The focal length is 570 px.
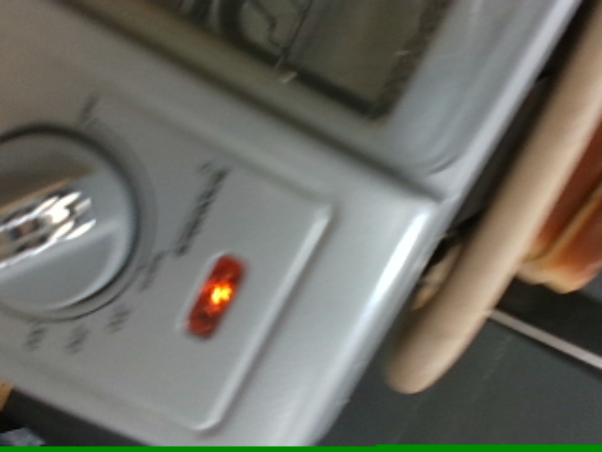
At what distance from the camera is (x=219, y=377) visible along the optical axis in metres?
0.131

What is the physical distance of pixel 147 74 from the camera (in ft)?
0.387

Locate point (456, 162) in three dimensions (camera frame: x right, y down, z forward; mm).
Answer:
(33, -14, 129)

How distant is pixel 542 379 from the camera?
440mm

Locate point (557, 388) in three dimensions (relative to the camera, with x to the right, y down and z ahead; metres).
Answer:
(0.187, 0.125, 0.439)

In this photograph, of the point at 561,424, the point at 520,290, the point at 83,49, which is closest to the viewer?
the point at 83,49

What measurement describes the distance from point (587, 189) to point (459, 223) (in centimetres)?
4.1

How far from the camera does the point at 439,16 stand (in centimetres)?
12.3

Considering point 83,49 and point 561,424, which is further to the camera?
point 561,424

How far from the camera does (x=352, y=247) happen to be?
0.415 feet

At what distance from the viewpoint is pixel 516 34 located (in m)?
0.123

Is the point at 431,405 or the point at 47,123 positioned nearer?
the point at 47,123

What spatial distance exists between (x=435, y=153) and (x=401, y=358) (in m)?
0.070

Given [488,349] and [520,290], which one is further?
[488,349]

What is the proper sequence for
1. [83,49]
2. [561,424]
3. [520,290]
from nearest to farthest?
[83,49] → [520,290] → [561,424]

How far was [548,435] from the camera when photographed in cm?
44.3

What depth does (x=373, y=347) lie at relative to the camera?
144 mm

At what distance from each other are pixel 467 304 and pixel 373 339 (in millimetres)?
29

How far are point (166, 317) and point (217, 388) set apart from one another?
0.020 meters

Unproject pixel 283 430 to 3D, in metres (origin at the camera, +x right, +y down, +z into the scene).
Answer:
(-0.006, 0.049, 0.136)

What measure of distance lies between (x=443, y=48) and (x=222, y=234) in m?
0.062

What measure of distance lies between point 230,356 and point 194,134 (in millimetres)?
50

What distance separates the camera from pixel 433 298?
159 millimetres
